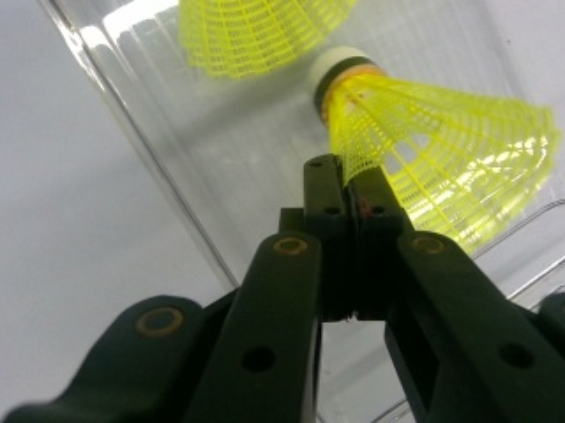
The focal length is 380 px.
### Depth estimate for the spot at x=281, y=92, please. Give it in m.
Estimated at 0.158 m.

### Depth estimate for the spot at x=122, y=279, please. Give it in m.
Estimated at 0.157 m.

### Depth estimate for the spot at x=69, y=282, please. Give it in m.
Estimated at 0.154 m.

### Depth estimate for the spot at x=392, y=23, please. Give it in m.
Estimated at 0.162 m.

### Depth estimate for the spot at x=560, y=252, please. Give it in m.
Estimated at 0.186 m.

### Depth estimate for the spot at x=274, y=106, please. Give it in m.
Estimated at 0.158 m.

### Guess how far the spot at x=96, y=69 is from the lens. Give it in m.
0.148 m from the camera.

